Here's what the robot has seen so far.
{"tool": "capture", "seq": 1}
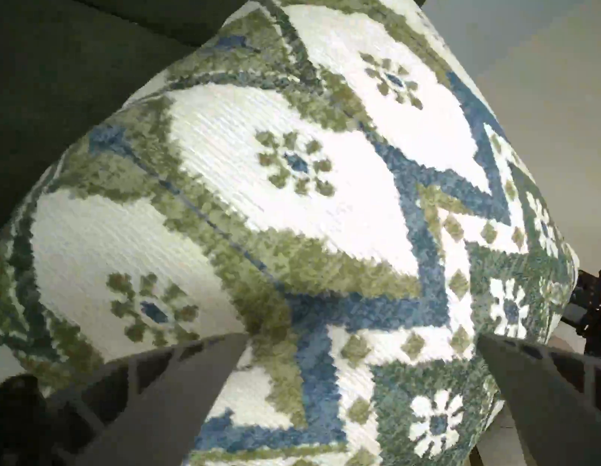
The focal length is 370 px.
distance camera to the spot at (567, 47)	122.6 cm
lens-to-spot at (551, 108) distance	127.8 cm
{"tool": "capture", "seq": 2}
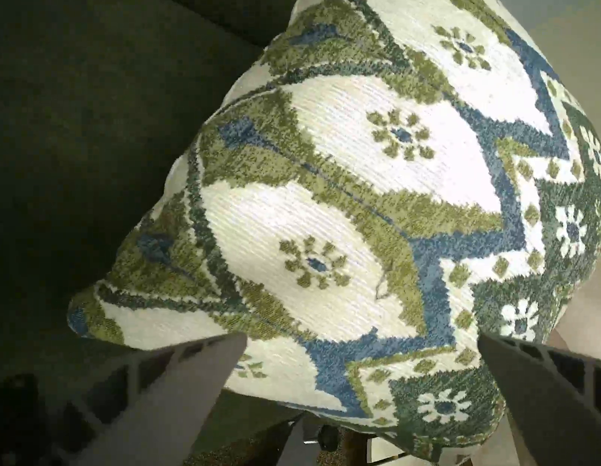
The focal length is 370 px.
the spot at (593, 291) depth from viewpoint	112.7 cm
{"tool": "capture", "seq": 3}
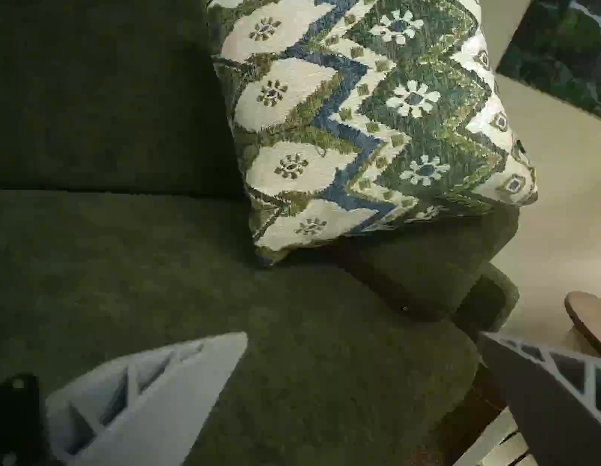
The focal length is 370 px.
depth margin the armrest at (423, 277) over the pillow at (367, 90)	10.4 cm
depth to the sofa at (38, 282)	38.2 cm
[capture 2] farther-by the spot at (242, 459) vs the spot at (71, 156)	52.1 cm
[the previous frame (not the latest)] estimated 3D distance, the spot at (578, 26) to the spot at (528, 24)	20.5 cm
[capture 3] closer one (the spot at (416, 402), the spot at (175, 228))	the spot at (416, 402)
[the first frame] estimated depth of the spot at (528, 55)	134.6 cm
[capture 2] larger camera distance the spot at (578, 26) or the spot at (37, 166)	the spot at (578, 26)
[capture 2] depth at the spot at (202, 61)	48.0 cm
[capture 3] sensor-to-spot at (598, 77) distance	113.5 cm
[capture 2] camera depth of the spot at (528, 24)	130.9 cm
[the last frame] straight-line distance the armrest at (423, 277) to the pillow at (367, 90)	28.6 cm
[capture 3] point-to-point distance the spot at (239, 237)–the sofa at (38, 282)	31.0 cm
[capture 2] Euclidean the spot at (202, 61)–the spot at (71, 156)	24.8 cm
